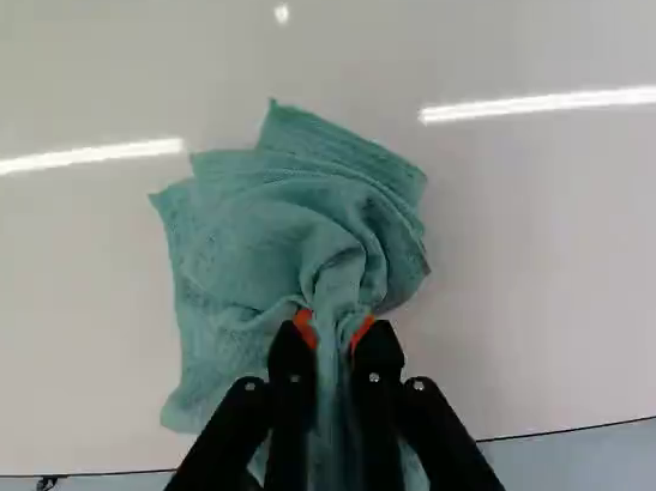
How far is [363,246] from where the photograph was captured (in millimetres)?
143

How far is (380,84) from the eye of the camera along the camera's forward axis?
0.206 metres

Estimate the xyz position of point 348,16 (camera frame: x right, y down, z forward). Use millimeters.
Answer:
(15, -161, 209)

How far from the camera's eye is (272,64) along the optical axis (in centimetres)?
21.1

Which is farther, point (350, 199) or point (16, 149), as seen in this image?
point (16, 149)

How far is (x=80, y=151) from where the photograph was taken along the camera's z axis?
0.216 metres

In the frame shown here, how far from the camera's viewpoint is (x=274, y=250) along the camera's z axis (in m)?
0.148

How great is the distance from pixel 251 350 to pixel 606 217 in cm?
24.8

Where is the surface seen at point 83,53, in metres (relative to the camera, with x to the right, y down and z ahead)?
(-0.182, -0.143, 0.218)

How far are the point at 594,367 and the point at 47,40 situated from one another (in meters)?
0.470

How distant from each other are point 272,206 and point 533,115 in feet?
0.626

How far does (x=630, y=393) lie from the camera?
7.41 inches

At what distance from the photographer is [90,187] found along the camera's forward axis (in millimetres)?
215

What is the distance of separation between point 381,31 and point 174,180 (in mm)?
181

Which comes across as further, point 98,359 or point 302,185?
point 98,359

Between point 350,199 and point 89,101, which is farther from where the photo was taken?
point 89,101

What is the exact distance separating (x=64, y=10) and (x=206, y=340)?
274 mm

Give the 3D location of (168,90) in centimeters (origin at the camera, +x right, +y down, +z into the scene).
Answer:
(-11.5, -11.2, 21.4)

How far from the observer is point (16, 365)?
0.214m

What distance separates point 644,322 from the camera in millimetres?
188

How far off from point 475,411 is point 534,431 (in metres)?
0.045
